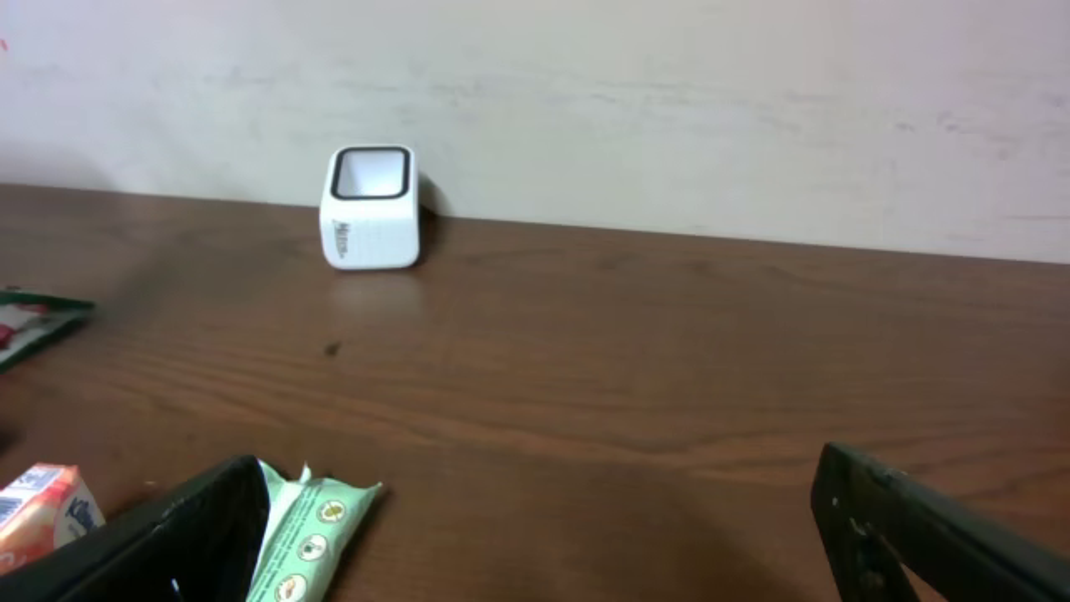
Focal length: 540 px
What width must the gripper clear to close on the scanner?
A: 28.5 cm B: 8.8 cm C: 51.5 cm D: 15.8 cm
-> B
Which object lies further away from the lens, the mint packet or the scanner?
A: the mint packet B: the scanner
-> B
